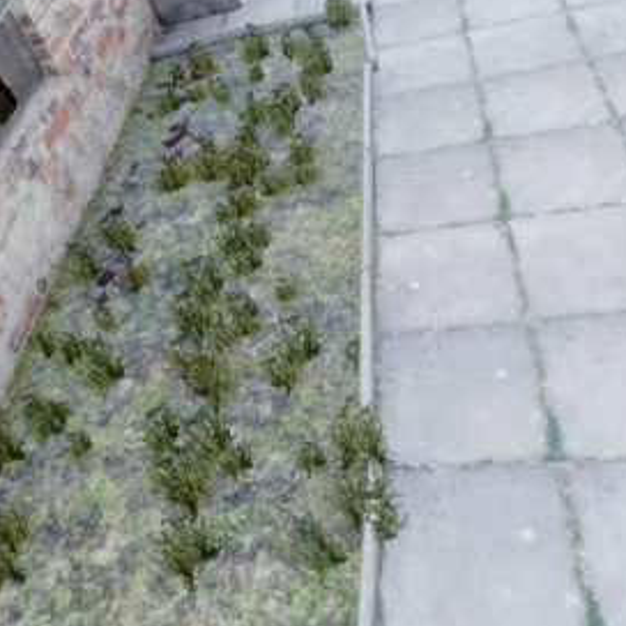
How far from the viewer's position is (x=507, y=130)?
20.9ft

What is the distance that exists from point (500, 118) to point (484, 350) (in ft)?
8.35

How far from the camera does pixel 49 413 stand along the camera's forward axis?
5128 mm

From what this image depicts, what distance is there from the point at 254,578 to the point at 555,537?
160 centimetres

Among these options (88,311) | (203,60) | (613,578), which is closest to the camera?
(613,578)

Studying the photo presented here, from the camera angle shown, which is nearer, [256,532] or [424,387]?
[256,532]

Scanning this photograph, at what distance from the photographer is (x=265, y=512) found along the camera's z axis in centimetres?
458

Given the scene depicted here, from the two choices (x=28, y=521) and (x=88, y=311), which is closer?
(x=28, y=521)

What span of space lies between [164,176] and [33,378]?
2196mm

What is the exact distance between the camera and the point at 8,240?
587cm

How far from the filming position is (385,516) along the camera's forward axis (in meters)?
4.27

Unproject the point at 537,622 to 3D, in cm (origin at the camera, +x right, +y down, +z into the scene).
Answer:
(104, 142, 390)

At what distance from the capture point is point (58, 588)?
4579 mm

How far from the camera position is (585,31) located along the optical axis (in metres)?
7.06

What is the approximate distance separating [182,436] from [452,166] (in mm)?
3109

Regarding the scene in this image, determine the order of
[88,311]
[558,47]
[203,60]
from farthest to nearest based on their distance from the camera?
[203,60], [558,47], [88,311]

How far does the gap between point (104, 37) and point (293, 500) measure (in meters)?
5.72

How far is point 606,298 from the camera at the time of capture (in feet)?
16.4

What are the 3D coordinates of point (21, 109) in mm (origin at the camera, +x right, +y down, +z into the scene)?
(-2703, -1881, 6410)

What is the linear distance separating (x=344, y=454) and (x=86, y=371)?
216 centimetres

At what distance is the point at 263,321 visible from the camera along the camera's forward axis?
5431 mm

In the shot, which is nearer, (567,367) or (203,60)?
(567,367)

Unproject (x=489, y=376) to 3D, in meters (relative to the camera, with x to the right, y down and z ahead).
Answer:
(1.07, 0.35, 4.82)
